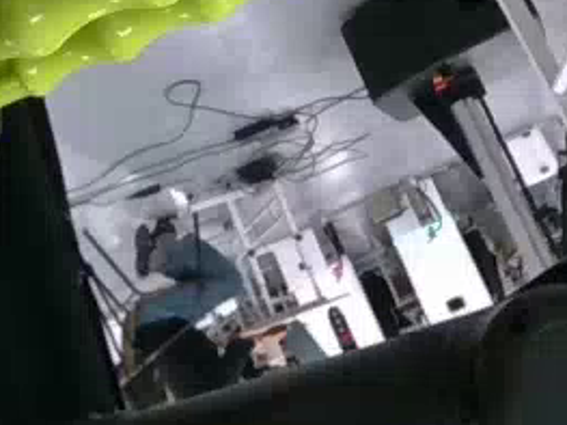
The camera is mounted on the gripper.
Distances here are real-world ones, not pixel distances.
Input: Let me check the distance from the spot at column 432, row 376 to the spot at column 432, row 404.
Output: 0.011 m
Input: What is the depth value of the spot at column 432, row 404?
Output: 0.338 m
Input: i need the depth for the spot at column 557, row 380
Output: 0.326 m
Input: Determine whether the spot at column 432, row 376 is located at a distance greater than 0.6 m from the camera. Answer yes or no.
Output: No
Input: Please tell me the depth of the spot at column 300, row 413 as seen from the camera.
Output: 0.343 m
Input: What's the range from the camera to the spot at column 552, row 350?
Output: 0.328 m
